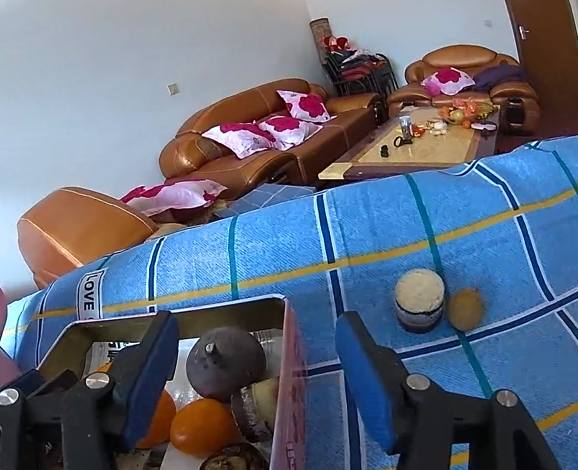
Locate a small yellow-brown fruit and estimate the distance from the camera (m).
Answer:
(465, 308), 0.181 m

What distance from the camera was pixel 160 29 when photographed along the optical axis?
2.169 meters

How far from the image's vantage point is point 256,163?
1.913m

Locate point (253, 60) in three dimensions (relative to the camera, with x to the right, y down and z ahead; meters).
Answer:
(-0.332, -1.797, 2.985)

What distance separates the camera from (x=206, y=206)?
1.284 metres

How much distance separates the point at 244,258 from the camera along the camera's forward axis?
0.260 m

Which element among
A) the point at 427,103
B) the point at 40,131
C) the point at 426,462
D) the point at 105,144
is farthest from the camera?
the point at 427,103

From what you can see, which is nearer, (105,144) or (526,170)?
(526,170)

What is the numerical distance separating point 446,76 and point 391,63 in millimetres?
1072

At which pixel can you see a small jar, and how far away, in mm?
(418,299), 188 mm

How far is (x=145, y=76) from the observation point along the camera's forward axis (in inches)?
84.30

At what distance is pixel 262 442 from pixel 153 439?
0.228ft

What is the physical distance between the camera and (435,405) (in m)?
0.067

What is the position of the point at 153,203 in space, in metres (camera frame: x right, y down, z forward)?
(-0.555, -0.131, 1.250)

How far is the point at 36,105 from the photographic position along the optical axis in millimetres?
1526

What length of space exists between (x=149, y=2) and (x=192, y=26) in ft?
1.557

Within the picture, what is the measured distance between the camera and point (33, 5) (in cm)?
130.8

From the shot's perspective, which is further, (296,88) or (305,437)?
(296,88)

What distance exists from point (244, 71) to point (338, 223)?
3141mm
